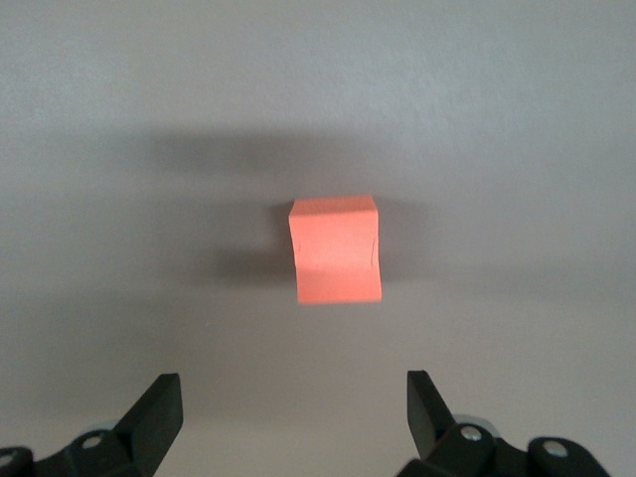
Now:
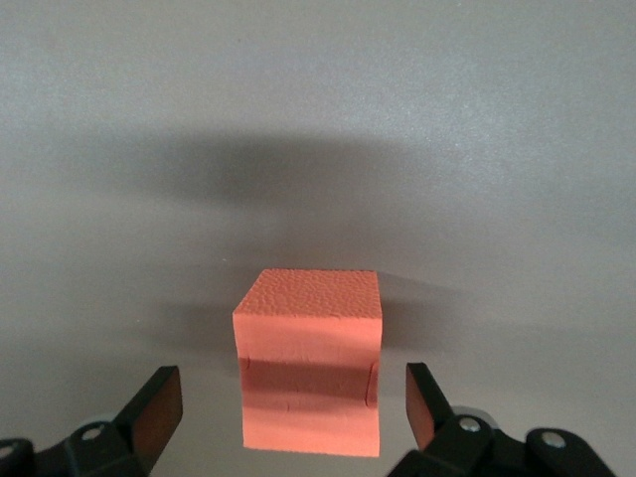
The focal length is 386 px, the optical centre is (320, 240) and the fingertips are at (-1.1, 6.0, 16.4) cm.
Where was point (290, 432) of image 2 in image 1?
[328, 292]
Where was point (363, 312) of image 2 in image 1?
[365, 209]
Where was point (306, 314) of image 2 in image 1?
[334, 215]
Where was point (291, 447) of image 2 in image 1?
[329, 298]
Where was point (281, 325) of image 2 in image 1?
[319, 223]
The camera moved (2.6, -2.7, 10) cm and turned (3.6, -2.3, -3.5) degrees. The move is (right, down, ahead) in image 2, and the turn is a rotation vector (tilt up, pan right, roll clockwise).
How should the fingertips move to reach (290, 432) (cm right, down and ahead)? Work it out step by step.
In image 1: (328, 292)
Lens distortion: small
Without the rotation = (328, 292) rotated by (-3.6, 2.3, 3.5) degrees = (340, 318)
Shift in y = 318 - 432 = -114 px
Pixels from centre = 318 - 240 = 78 px
Depth = (focal length * move down - pixels from centre * move ahead) / shift = (386 * (-2.7) - 78 * 10) / (-114) = (-1042.2 - 780) / (-114) = -1822.2 / (-114) = 16.0 cm
Right of the camera = (x - centre x) * depth / focal length = (290 - 320) * 16.0 / 386 = -1.2 cm
Down from the camera = (y - centre y) * depth / focal length = (432 - 240) * 16.0 / 386 = 8.0 cm
From the fingertips = (right, down, depth) - fingertips = (-1.2, 8.0, 16.0) - (-1.1, 6.0, 16.4) = (-0.1, 2.0, -0.4) cm
Between the fingers? no
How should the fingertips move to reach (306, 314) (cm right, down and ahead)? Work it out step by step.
In image 1: (334, 215)
Lens distortion: small
Without the rotation = (334, 215) rotated by (-3.6, 2.3, 3.5) degrees = (350, 241)
Shift in y = 241 - 314 = -73 px
Pixels from centre = 241 - 240 = 1 px
Depth = (focal length * move down - pixels from centre * move ahead) / shift = (386 * (-2.7) - 1 * 10) / (-73) = (-1042.2 - 10) / (-73) = -1052.2 / (-73) = 14.4 cm
Right of the camera = (x - centre x) * depth / focal length = (306 - 320) * 14.4 / 386 = -0.5 cm
Down from the camera = (y - centre y) * depth / focal length = (314 - 240) * 14.4 / 386 = 2.8 cm
From the fingertips = (right, down, depth) - fingertips = (-0.5, 2.8, 14.4) - (-1.1, 6.0, 16.4) = (0.6, -3.2, -2.0) cm
Between the fingers? no
